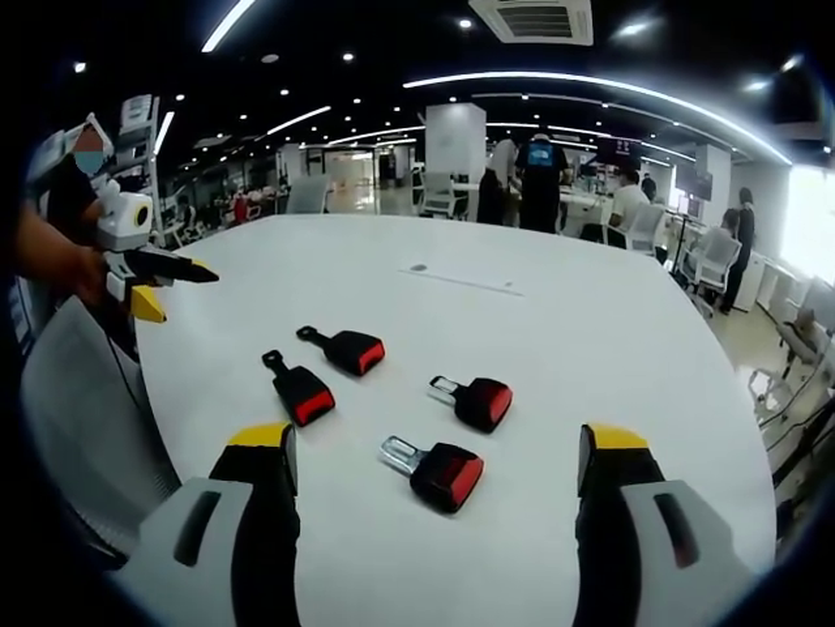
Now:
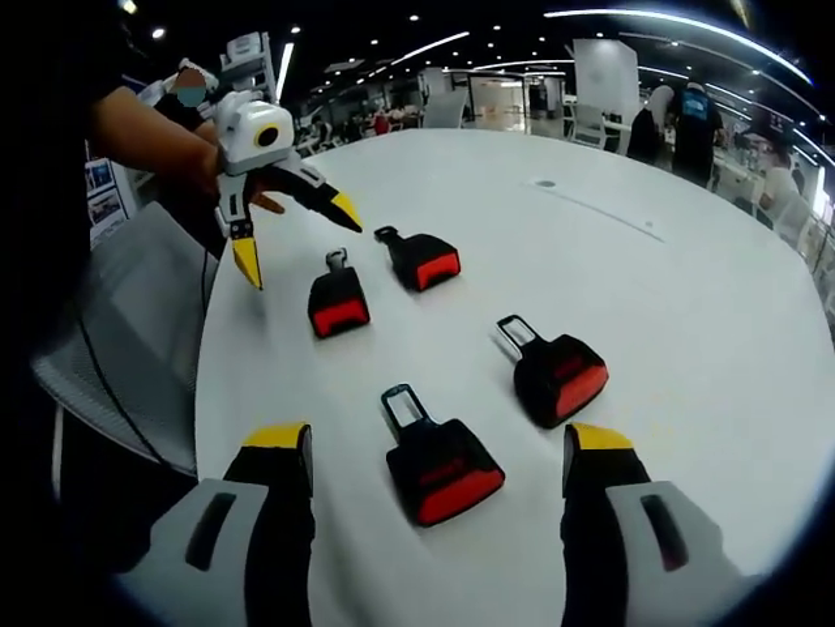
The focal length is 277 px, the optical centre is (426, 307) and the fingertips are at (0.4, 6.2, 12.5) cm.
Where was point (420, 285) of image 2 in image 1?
[361, 371]
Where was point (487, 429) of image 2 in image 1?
[458, 442]
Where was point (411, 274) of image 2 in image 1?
[354, 364]
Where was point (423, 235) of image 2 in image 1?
[346, 332]
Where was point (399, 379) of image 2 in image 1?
[386, 435]
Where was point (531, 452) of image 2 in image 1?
[486, 448]
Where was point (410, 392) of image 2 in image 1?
[398, 439]
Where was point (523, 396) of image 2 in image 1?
[466, 420]
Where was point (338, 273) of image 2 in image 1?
[292, 373]
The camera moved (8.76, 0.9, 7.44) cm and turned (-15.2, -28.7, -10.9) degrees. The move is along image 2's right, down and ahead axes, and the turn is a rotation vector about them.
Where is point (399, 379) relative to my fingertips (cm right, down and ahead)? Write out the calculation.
Same point in image 1: (386, 435)
Lens distortion: too large to triangulate
Depth: about 19.1 cm
Right of the camera = (x - centre x) * depth / focal length = (399 - 426) * 19.1 / 277 = -1.9 cm
Down from the camera = (y - centre y) * depth / focal length = (379 - 307) * 19.1 / 277 = 5.0 cm
From the fingertips = (right, down, depth) - fingertips = (-1.9, 5.0, 19.1) - (0.4, 6.2, 12.5) = (-2.3, -1.2, 6.6) cm
If I closed now, would that point be between the fingertips? no
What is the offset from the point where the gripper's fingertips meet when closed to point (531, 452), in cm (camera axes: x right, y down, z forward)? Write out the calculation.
Same point in image 1: (486, 448)
Lens distortion: too large to triangulate
Depth: about 13.6 cm
Right of the camera: about 6.1 cm
Down from the camera: about 8.4 cm
From the fingertips = (right, down, depth) - fingertips = (6.1, 8.4, 13.6) - (0.4, 6.2, 12.5) = (5.7, 2.2, 1.1) cm
If I closed now, would that point be between the fingertips? no
